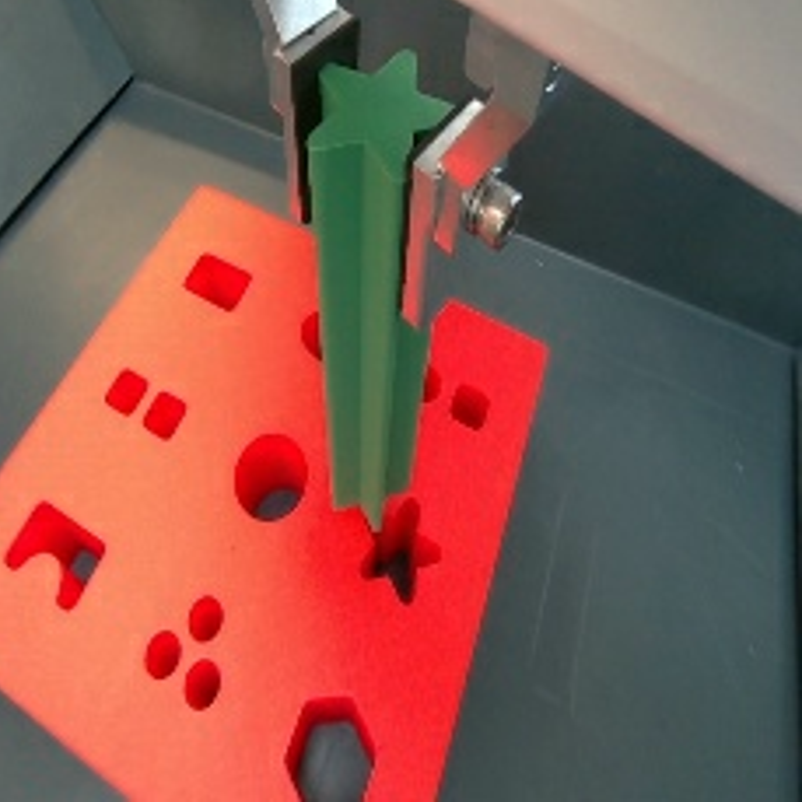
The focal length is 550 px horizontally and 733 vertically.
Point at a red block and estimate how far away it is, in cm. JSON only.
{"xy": [138, 576], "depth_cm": 24.3}
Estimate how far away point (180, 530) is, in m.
0.253
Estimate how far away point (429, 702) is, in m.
0.221
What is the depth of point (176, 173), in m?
0.430
